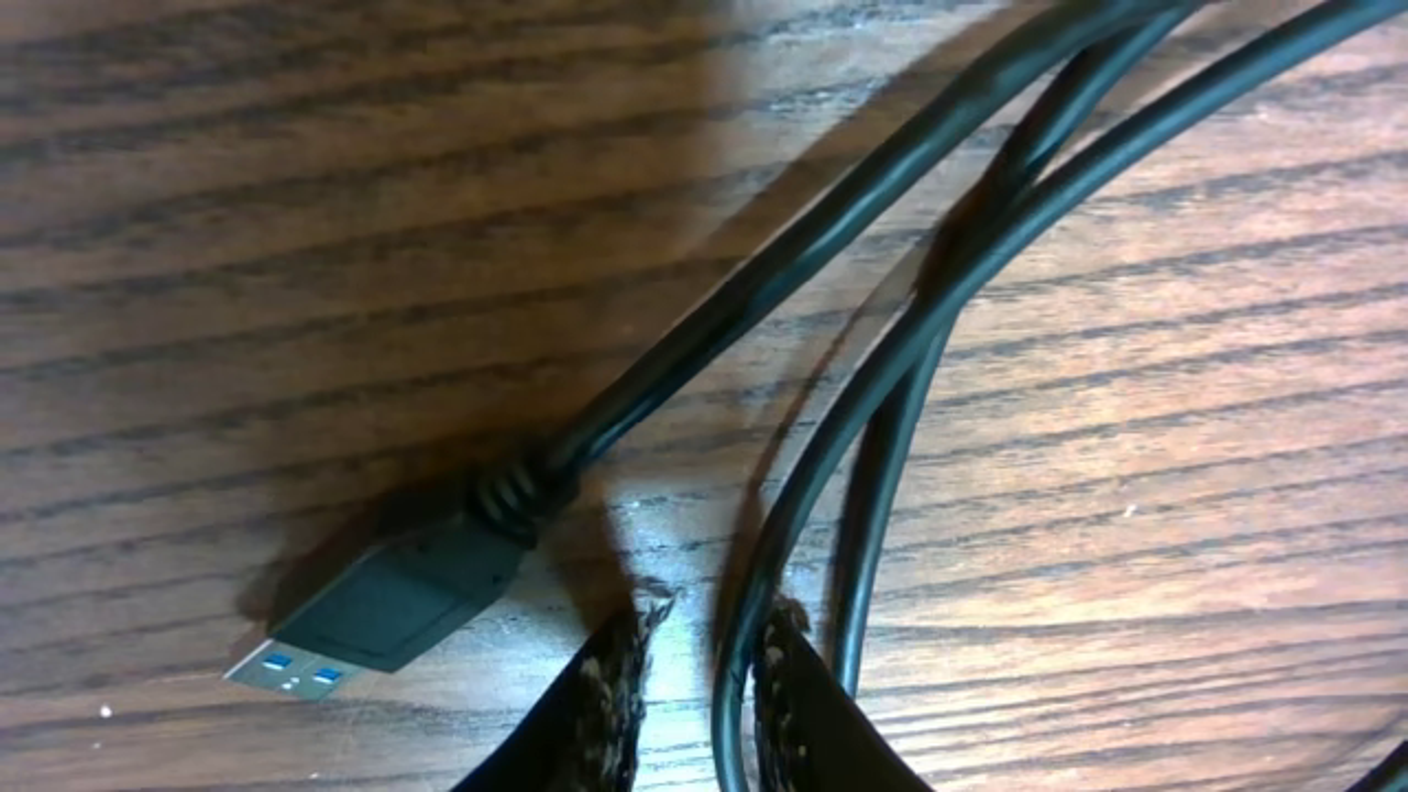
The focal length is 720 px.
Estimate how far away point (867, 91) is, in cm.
7.0
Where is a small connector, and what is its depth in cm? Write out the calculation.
Pixel: (280, 669)
Endpoints: (238, 657), (343, 683)
Span in pixels = √((343 − 238)² + (683 − 657)²) = 108 px
True span ≈ 1.2 cm
Distance = focal length × true span / span in pixels = 720 × 1.2 / 108 = 8.0 cm
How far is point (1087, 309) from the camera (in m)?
0.084
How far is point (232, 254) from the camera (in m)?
0.068
